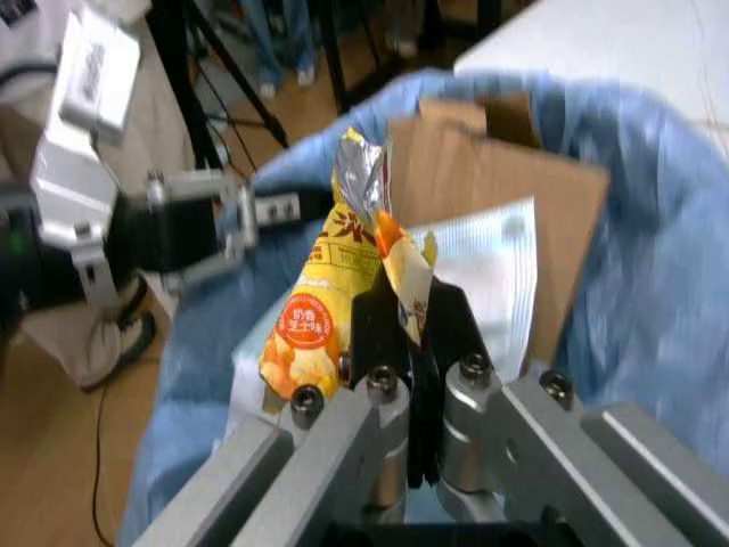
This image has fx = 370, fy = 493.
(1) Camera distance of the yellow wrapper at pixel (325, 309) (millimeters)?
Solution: around 124mm
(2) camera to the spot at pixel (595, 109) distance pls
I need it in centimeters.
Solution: around 16.9cm
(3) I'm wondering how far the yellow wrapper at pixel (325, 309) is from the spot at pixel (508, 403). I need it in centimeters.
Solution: around 6.5cm
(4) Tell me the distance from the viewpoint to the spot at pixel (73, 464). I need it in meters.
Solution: around 1.114m
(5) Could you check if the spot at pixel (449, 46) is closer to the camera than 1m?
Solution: no
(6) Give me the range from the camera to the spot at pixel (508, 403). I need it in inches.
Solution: around 3.0in
